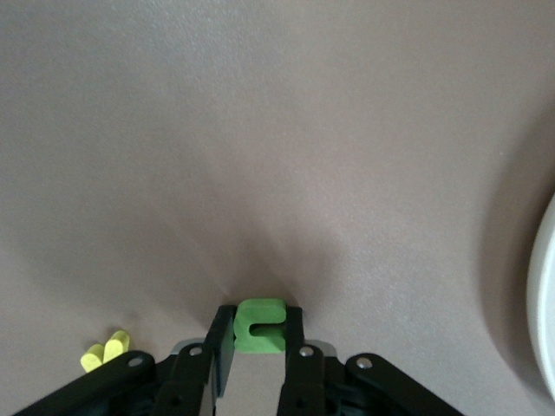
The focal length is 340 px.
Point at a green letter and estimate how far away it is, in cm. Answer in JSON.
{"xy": [259, 326], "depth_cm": 15.5}
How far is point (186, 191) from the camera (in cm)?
14.8
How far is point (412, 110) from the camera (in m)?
0.145
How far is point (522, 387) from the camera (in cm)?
16.8
